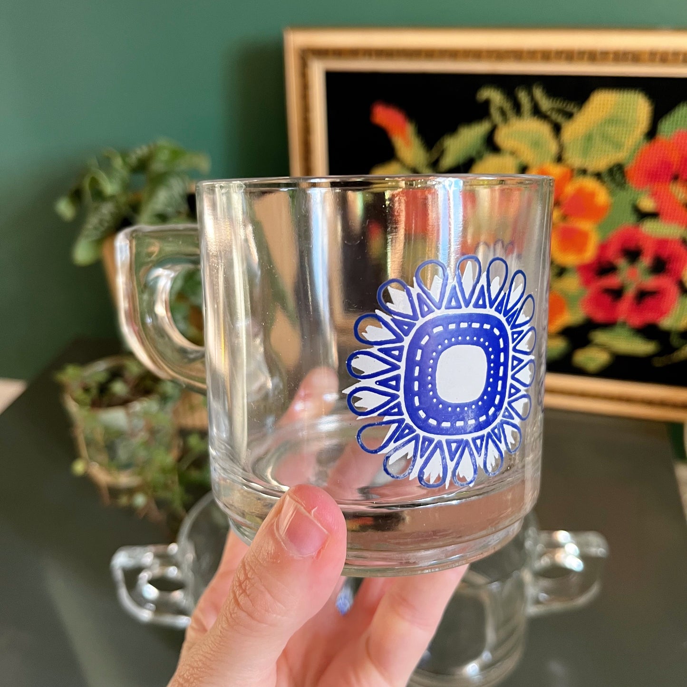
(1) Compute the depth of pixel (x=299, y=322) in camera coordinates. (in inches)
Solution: Approximately 6.7 inches.
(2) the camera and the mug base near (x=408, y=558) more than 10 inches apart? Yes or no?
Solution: No.
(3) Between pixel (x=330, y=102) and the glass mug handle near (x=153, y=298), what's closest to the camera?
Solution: The glass mug handle near (x=153, y=298).
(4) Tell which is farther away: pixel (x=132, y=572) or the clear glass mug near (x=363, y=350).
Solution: Pixel (x=132, y=572).
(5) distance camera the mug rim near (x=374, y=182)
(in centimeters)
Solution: Approximately 15.9 centimeters.
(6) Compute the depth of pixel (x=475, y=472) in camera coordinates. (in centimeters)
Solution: Approximately 17.3 centimeters.
